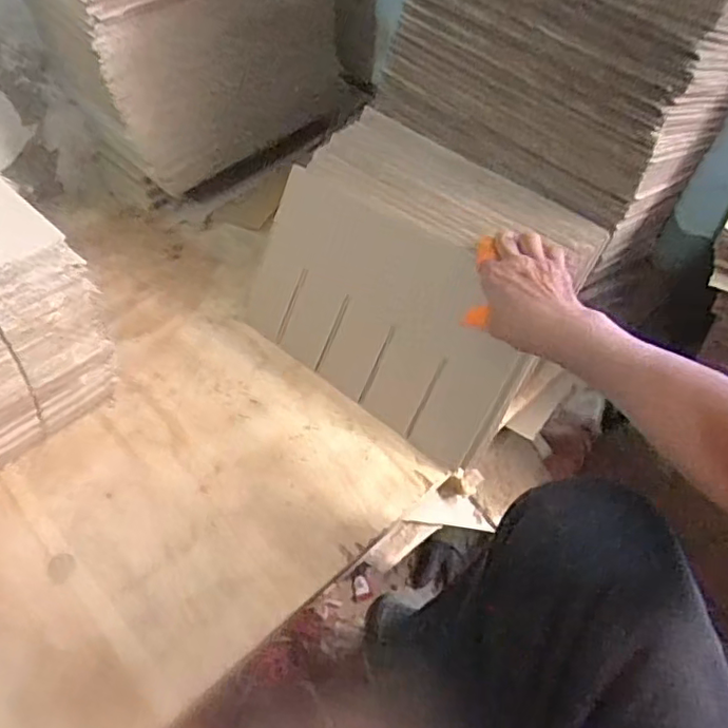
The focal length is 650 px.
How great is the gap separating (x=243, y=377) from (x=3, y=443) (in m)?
0.259

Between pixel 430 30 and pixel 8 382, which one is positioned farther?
pixel 430 30

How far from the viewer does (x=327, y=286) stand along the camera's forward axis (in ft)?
2.421

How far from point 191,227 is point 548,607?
0.716 m

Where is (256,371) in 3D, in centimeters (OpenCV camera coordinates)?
(-13.0, 1.0, 78.4)

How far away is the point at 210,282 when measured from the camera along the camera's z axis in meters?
0.890

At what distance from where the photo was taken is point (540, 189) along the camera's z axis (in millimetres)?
701

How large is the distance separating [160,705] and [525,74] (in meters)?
0.679

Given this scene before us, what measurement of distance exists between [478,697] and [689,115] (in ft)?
2.139

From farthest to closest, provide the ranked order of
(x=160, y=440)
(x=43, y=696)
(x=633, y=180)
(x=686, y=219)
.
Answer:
(x=686, y=219)
(x=160, y=440)
(x=633, y=180)
(x=43, y=696)

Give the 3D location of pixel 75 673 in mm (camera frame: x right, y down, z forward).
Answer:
(-238, 255, 533)

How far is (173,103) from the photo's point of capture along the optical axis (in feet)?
2.852

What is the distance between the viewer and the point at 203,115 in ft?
3.049

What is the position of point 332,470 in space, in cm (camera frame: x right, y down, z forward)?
(-3.3, 11.2, 68.3)

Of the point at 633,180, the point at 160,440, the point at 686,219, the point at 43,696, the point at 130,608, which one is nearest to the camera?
the point at 43,696

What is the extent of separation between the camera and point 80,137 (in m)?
1.015

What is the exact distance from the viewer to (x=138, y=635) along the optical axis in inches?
21.99

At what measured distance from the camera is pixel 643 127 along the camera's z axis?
1.996 ft

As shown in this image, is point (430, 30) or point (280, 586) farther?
point (430, 30)

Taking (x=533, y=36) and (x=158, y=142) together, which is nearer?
(x=533, y=36)

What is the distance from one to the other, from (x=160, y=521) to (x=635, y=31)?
63.6 cm

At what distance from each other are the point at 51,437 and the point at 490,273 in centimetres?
49.6

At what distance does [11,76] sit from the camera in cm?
90.5
